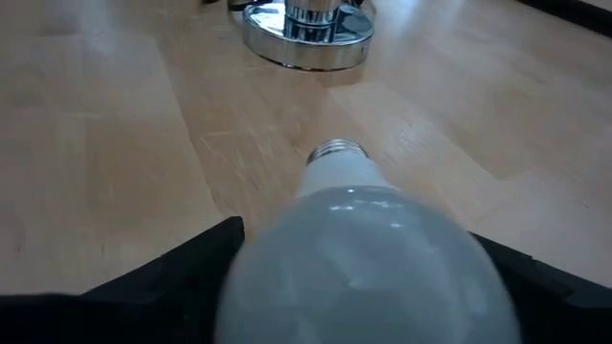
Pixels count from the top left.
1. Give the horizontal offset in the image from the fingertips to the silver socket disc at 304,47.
left: 0.5 inches
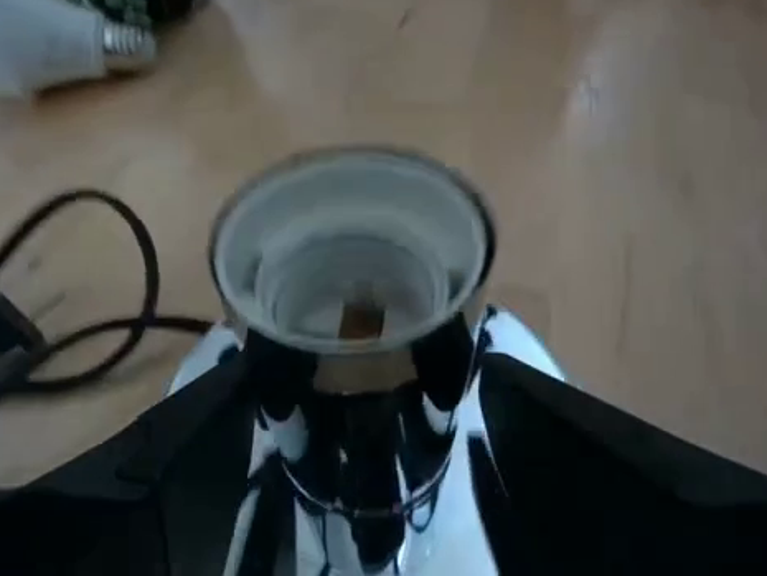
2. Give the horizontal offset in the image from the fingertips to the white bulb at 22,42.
left: 6.6 inches
